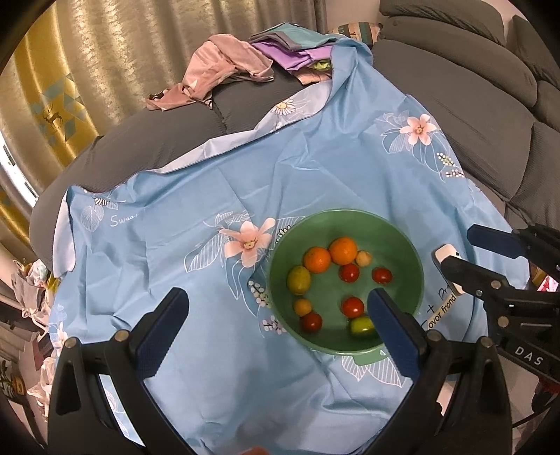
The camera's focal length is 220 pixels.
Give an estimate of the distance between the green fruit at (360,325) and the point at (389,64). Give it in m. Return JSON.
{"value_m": 0.785}

